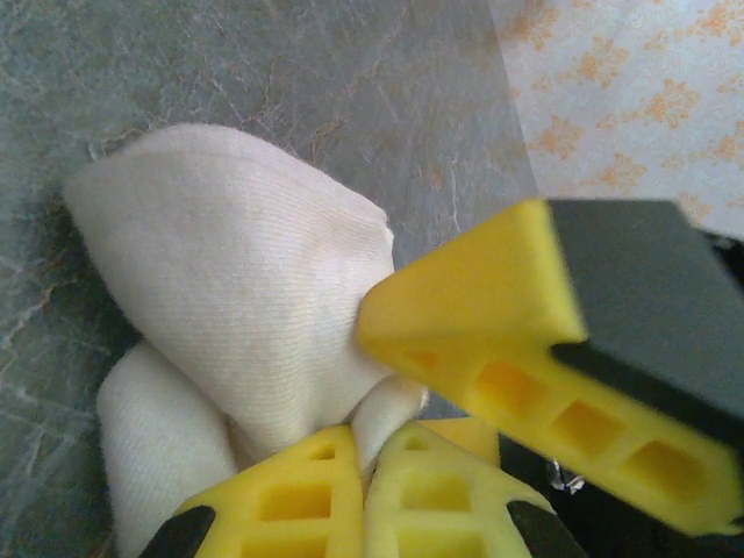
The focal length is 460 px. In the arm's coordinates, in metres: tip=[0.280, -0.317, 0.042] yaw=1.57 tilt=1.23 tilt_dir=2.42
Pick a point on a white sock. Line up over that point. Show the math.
White sock: at (233, 314)
Spot straight below the gripper: (372, 449)
Gap right in the image ≈ -0.031 m
Gap up in the image ≈ 0.022 m
Image right, in the arm's axes = (cos(yaw), sin(yaw)) = (cos(1.57), sin(1.57)) = (0.001, 1.000)
Image up, in the arm's axes = (-sin(yaw), cos(yaw)) = (-1.000, 0.001)
Move = gap right * image right + gap up * image up = -0.031 * (0.001, 1.000) + 0.022 * (-1.000, 0.001) = (-0.022, -0.031) m
Target = tip + move = (0.280, -0.317) + (-0.022, -0.031) = (0.258, -0.348) m
Length of the move = sqrt((-0.022)^2 + (-0.031)^2) = 0.038 m
Already lined up (within 0.02 m)? 0.038 >= 0.02, so no
